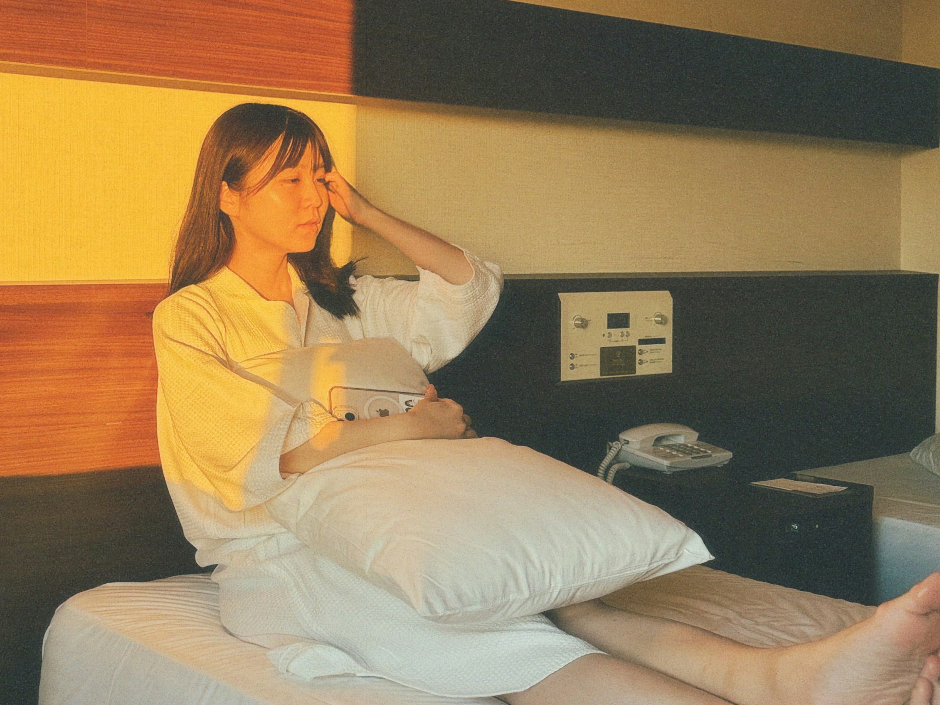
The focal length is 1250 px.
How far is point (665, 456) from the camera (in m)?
2.441
